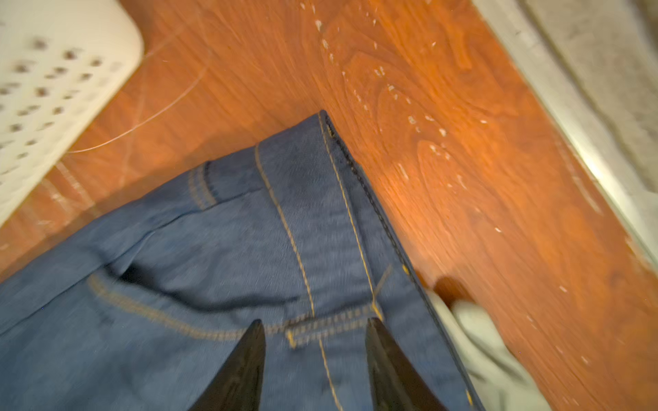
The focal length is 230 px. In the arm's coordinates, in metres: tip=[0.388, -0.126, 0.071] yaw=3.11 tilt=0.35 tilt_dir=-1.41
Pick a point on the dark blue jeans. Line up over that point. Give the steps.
Dark blue jeans: at (264, 237)
Spot straight below the gripper: (320, 278)
Gap right in the picture ≈ -0.035 m
Gap up in the picture ≈ 0.023 m
Picture right, in the arm's axes = (cos(yaw), sin(yaw)) = (cos(3.11), sin(3.11)) = (-1.000, 0.032)
Picture up, in the arm's axes = (-sin(yaw), cos(yaw)) = (-0.032, -1.000)
Move = gap right × picture right + gap up × picture up = -0.035 × (-1.000, 0.032) + 0.023 × (-0.032, -1.000) = (0.034, -0.024) m
New position = tip + move = (0.388, -0.126) + (0.034, -0.024) = (0.422, -0.150) m
Distance to move = √(0.034² + (-0.024)²) = 0.042 m
Lined up before the move (within 0.02 m)? 0.042 ≥ 0.02, so no
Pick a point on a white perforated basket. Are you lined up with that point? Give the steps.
White perforated basket: at (72, 46)
Spot straight below the gripper: (320, 278)
Gap right in the picture ≈ -0.101 m
Gap up in the picture ≈ 0.110 m
Picture right, in the arm's axes = (cos(yaw), sin(yaw)) = (cos(3.11), sin(3.11)) = (-1.000, 0.032)
Picture up, in the arm's axes = (-sin(yaw), cos(yaw)) = (-0.032, -1.000)
Move = gap right × picture right + gap up × picture up = -0.101 × (-1.000, 0.032) + 0.110 × (-0.032, -1.000) = (0.097, -0.113) m
New position = tip + move = (0.388, -0.126) + (0.097, -0.113) = (0.485, -0.239) m
Distance to move = √(0.097² + (-0.113)²) = 0.149 m
Lined up (within 0.02 m)? 0.149 ≥ 0.02, so no
